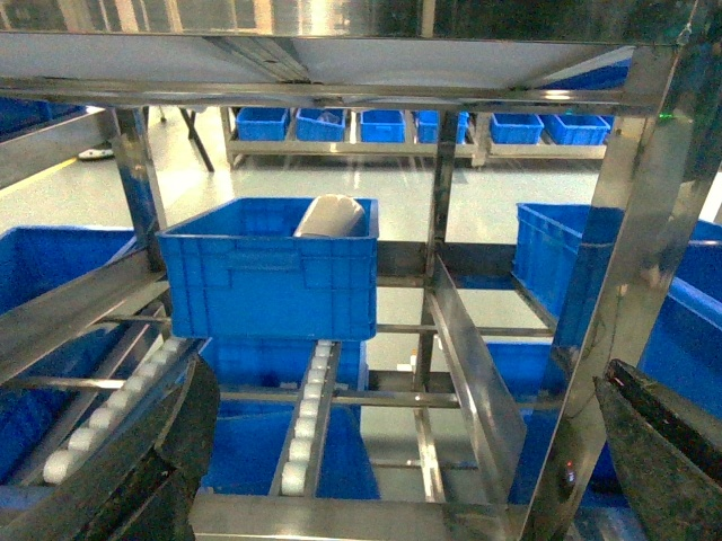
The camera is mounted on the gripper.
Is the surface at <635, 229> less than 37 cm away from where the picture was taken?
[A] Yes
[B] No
A
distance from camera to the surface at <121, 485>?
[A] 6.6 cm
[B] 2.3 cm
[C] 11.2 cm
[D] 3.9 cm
A
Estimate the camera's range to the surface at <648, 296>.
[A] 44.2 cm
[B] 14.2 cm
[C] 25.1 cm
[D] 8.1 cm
C
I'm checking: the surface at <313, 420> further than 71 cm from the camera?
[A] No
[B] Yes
A
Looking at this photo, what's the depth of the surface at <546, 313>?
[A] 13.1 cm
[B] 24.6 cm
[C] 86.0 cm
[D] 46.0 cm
C
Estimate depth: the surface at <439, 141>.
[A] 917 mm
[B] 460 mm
A
